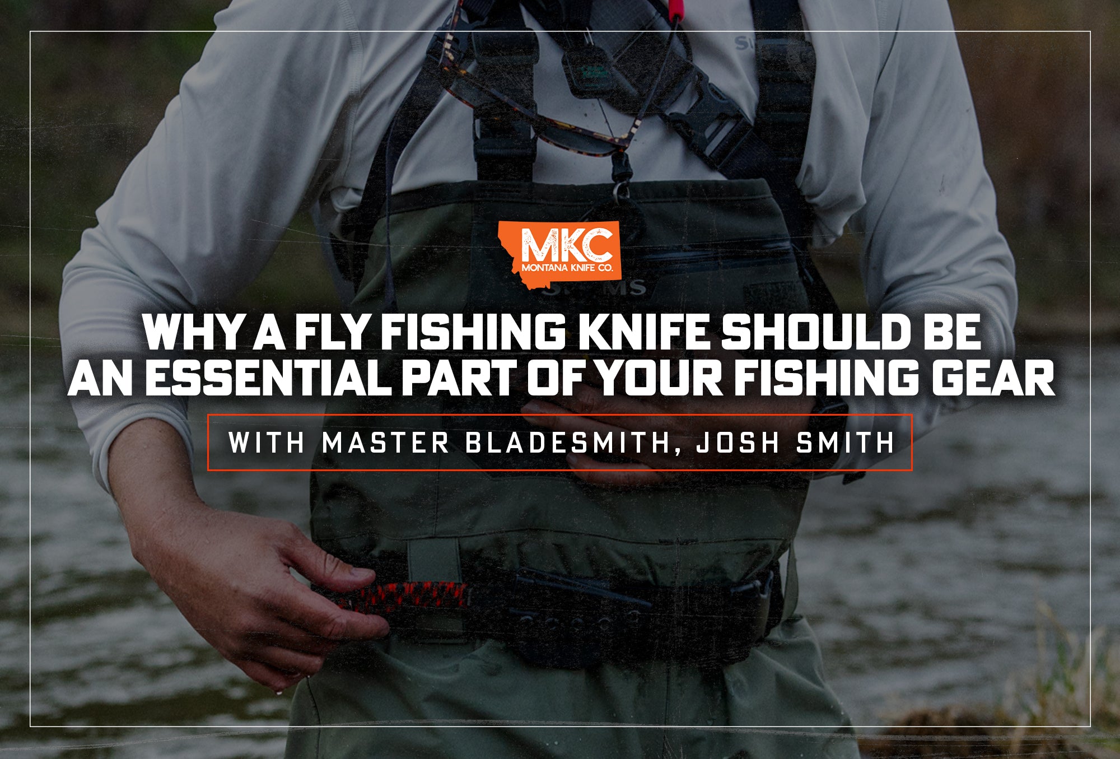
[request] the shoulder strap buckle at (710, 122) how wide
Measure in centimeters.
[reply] Close to 5.0cm.
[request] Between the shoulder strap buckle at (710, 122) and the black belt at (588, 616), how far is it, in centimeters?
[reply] It's about 35.9cm.
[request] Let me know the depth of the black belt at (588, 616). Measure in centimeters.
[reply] Estimated at 91.8cm.
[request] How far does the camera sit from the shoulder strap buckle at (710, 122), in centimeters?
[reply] 91.8cm.
